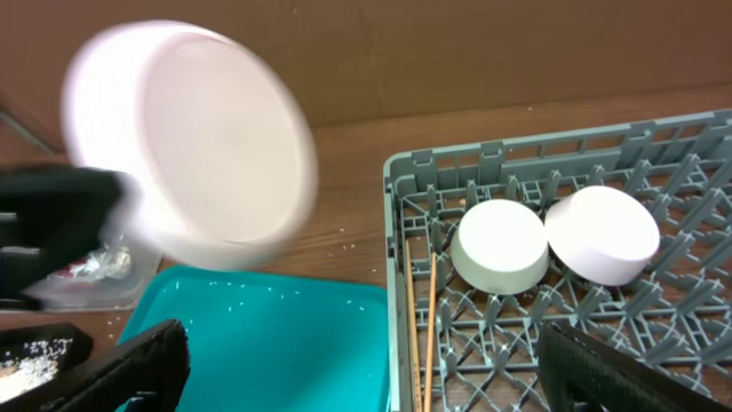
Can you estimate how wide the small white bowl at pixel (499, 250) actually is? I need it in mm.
About 107 millimeters
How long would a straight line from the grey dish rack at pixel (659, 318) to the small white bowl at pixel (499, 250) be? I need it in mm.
About 203 millimeters
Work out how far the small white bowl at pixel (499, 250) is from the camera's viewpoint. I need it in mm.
About 422 millimeters
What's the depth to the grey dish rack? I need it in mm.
About 423 millimeters
